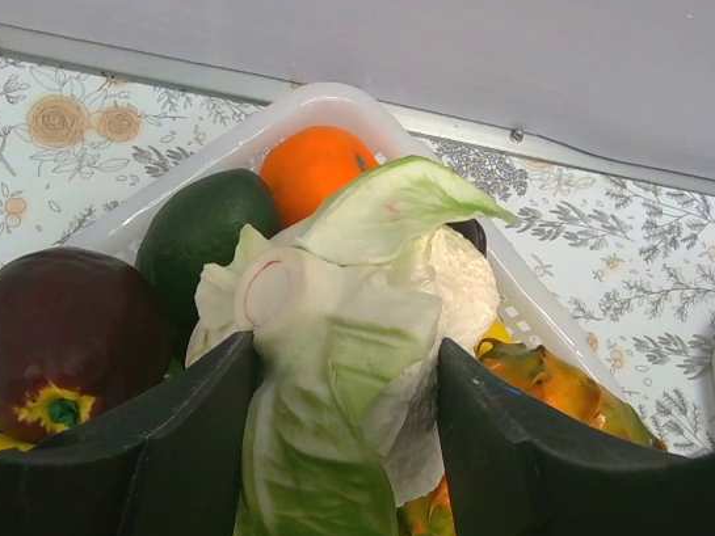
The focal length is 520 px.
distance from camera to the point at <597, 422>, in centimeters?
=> 19.2
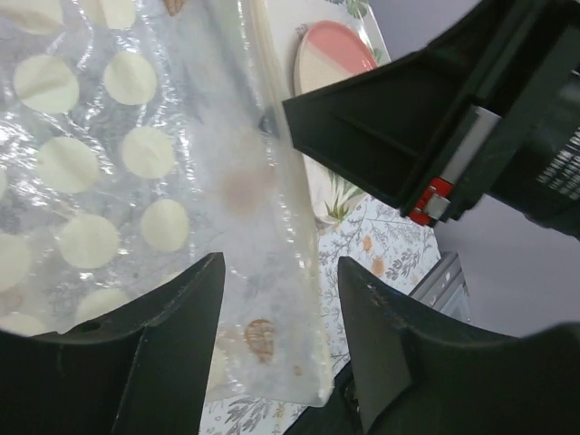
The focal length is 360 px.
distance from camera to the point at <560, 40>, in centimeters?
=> 11.4
